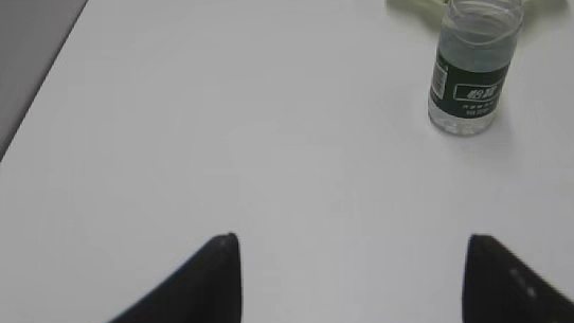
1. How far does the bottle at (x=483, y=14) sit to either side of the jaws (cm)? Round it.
10 centimetres right
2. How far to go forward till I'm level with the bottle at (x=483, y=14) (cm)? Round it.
Roughly 27 centimetres
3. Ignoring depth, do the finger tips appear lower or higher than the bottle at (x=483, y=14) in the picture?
Lower
